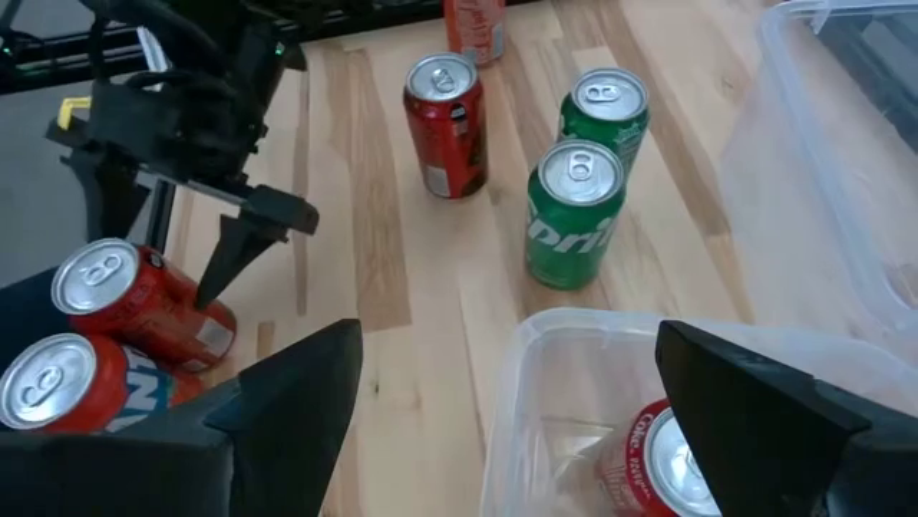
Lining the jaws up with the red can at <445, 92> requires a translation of 3 cm to the left and 5 cm up.
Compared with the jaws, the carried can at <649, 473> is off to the right.
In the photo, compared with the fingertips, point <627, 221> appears higher.
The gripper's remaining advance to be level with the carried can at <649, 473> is 7 cm.
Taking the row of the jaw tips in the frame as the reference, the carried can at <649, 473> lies below it.
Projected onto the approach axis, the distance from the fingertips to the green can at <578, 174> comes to 21 cm.
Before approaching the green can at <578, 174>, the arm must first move 6 cm to the right and 0 cm up.
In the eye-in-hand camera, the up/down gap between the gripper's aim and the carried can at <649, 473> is 11 cm down.
